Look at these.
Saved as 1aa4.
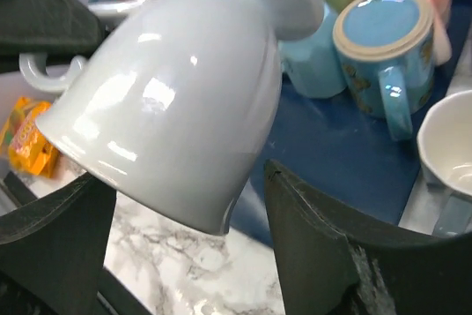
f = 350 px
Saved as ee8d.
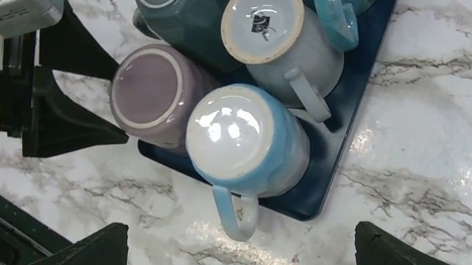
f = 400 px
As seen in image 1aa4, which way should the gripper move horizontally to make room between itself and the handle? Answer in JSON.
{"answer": "left"}
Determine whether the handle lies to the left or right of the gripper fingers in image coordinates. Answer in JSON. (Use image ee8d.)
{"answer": "right"}
